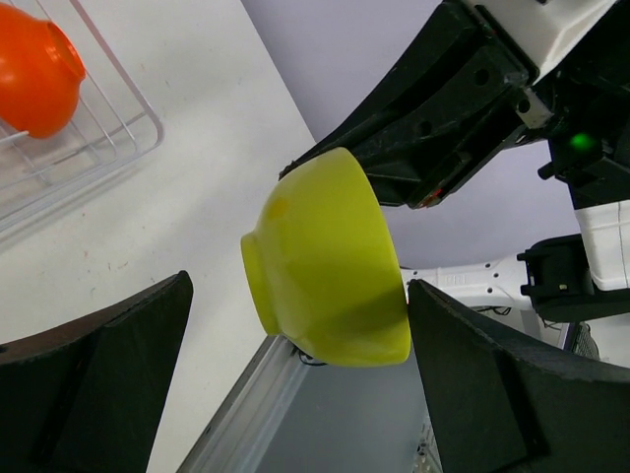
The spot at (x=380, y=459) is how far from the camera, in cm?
75 cm.
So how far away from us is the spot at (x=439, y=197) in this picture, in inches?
9 in.
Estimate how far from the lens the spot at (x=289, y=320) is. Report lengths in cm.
16 cm.
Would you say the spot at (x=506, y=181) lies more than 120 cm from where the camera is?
No.
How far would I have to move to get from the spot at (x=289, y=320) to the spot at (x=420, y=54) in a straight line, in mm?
141 mm.
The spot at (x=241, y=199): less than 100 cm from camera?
Yes.
